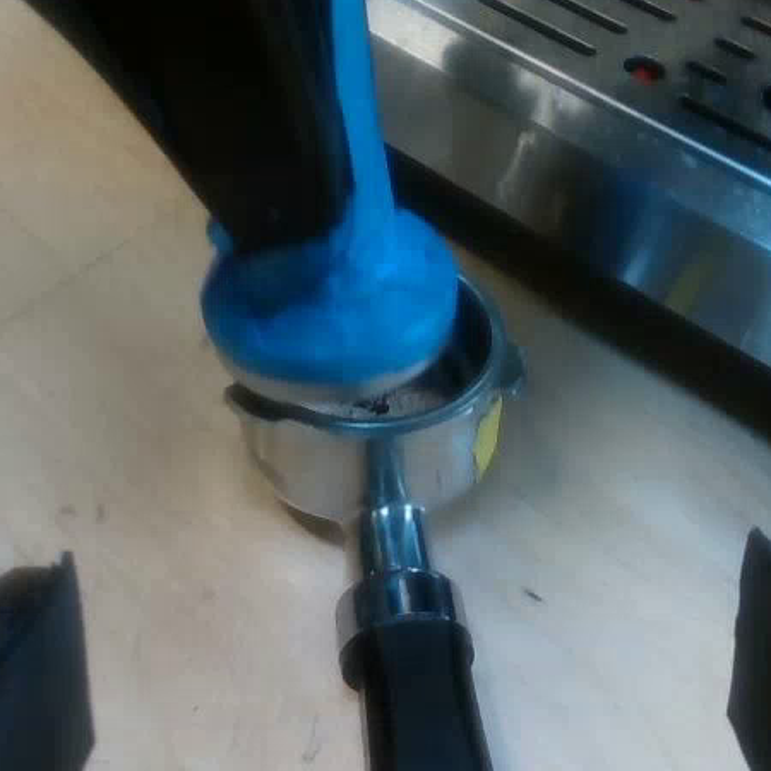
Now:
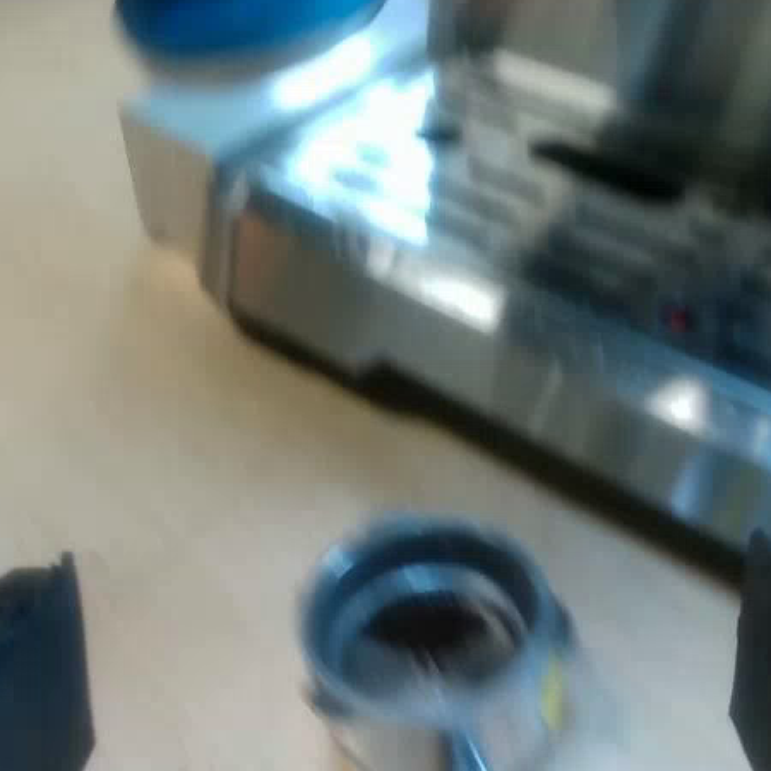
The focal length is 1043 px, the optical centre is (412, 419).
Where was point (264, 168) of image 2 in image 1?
out of view
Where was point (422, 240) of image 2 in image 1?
out of view
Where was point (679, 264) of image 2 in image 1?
[652, 23]
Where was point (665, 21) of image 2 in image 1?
out of view
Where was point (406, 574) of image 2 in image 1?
hidden
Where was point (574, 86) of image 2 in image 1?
out of view
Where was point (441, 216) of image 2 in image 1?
out of view
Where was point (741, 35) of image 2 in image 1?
out of view
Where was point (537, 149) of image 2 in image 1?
out of view
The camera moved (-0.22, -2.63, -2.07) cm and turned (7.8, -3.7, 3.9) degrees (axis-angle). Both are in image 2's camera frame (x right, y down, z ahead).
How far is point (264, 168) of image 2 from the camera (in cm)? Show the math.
Same point in image 1: out of view, so can't triangulate
Depth ≈ 35.3 cm
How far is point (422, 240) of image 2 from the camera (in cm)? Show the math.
Same point in image 1: out of view, so can't triangulate
Depth ≈ 32.1 cm
